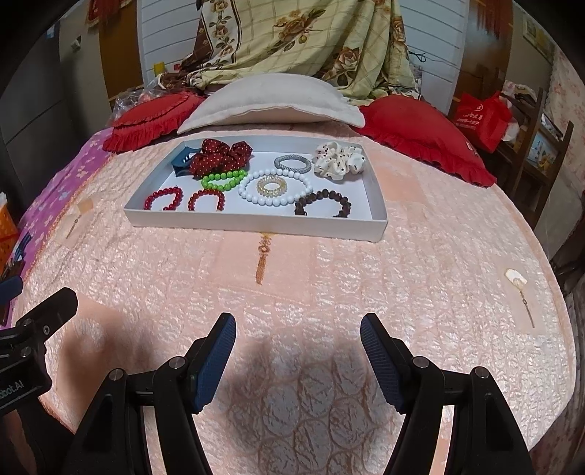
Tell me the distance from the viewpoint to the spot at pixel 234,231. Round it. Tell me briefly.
Seen from the camera, the spot at pixel 234,231 lies at a depth of 25 cm.
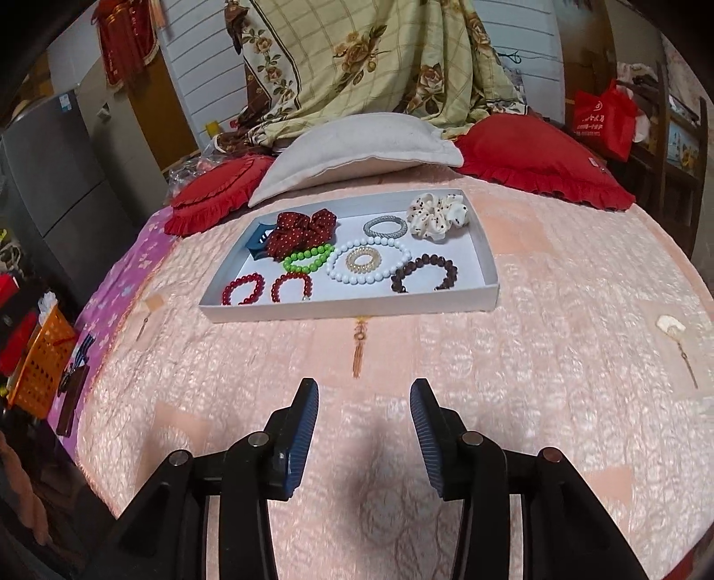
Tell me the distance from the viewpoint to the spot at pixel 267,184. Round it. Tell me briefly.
Seen from the camera, the spot at pixel 267,184 lies at a depth of 49 cm.
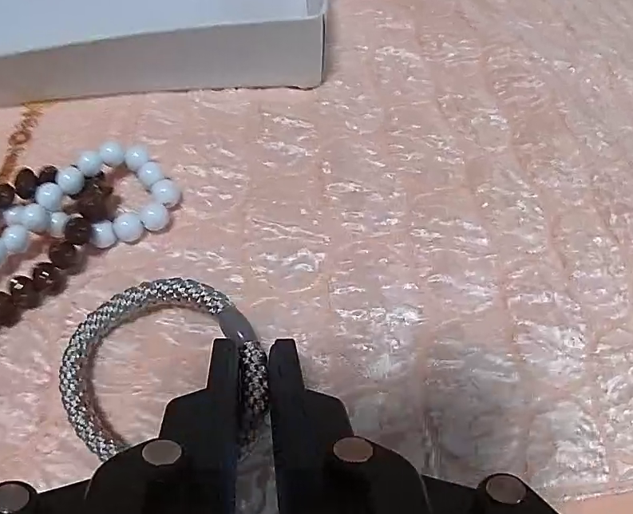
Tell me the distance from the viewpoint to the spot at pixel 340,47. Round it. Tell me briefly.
Seen from the camera, the spot at pixel 340,47 lies at a depth of 22 cm.
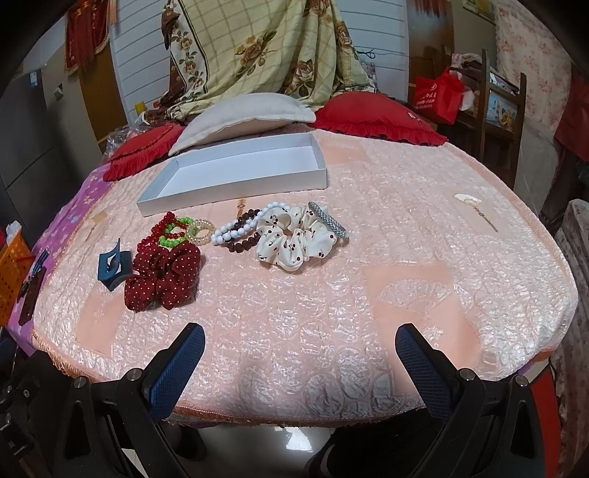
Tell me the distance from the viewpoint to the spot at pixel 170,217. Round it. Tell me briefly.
Seen from the camera, the spot at pixel 170,217 lies at a depth of 30 cm.
